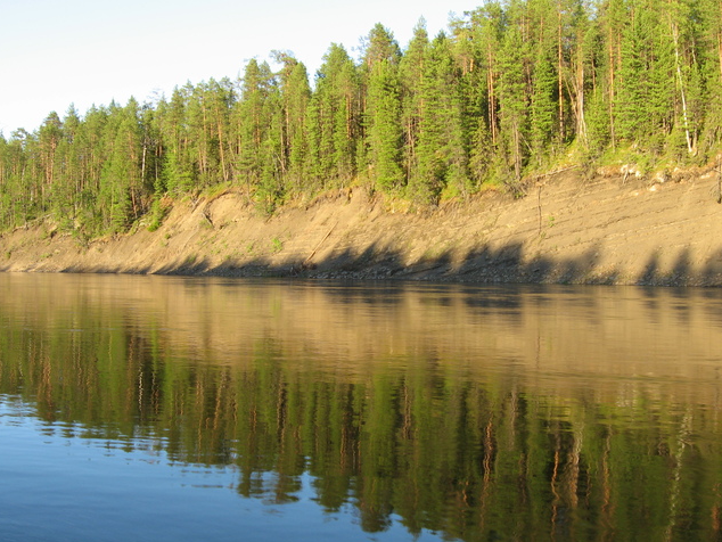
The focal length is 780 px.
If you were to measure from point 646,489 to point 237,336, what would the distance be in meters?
16.7

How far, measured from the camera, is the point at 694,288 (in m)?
49.5

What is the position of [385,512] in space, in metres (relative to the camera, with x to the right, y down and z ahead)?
(0.25, 2.47, 7.93)

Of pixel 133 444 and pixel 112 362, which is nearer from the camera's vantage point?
pixel 133 444

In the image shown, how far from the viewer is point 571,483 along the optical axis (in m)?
8.75

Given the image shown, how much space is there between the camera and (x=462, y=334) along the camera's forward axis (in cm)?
2378

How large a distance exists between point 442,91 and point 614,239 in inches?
1073

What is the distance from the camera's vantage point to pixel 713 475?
29.5ft

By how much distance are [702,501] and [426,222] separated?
66.9 m

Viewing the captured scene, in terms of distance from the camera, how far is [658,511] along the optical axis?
25.6 feet

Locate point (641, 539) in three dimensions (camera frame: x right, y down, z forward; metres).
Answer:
(2.57, 2.46, 7.10)

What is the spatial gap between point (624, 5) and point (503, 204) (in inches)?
1015

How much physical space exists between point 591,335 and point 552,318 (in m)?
5.60

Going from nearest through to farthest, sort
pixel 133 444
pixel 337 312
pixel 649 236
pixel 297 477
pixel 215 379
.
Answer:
1. pixel 297 477
2. pixel 133 444
3. pixel 215 379
4. pixel 337 312
5. pixel 649 236

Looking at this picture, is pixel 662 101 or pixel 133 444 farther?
pixel 662 101

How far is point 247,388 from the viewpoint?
47.8 feet

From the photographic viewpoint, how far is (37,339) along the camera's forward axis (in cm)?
2259

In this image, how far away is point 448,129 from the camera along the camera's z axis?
255ft

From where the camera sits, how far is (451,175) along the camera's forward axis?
76447 millimetres

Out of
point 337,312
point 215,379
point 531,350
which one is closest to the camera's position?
point 215,379

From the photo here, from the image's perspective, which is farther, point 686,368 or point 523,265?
point 523,265

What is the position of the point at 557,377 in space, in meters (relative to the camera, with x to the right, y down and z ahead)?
(4.03, 2.18, 15.90)

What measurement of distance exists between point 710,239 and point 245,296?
31.5 m
